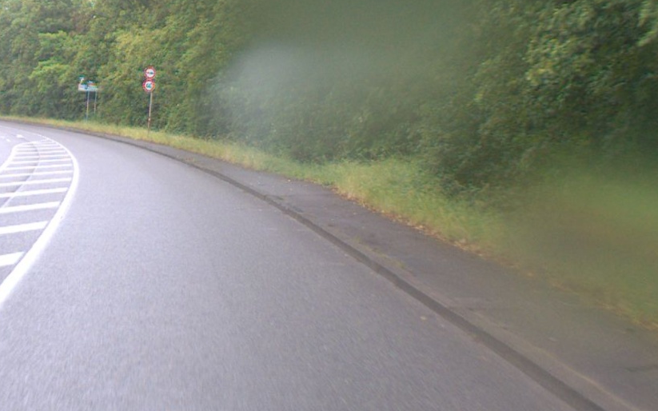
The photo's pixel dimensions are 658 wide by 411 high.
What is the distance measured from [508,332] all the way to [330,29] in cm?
2125

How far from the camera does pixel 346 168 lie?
28673 millimetres

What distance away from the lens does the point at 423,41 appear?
29193mm

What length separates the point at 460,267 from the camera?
43.0 ft

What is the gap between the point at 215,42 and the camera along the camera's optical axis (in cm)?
5488

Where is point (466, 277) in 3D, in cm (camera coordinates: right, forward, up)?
(128, 1240, -64)

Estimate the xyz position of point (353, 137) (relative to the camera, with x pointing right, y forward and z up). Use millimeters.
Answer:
(563, 30361, 1516)

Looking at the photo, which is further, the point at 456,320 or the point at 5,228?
the point at 5,228

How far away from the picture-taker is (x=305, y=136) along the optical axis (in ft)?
124

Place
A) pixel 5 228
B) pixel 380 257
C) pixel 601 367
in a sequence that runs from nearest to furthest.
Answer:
pixel 601 367
pixel 380 257
pixel 5 228

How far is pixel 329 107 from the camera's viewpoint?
103ft

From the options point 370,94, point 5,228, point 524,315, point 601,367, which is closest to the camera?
point 601,367

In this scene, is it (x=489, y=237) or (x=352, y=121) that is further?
(x=352, y=121)

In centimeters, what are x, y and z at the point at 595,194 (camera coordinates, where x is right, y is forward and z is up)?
(381, 1903, 17)

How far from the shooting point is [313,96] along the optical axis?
36.4m

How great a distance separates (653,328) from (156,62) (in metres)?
67.8

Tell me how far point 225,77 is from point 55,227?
35376 millimetres

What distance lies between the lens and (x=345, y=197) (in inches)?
912

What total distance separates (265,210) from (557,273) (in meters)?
9.74

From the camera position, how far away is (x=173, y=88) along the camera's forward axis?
68585 millimetres

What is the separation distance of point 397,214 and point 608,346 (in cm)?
1112

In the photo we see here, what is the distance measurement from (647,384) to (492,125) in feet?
41.2

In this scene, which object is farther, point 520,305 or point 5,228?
point 5,228
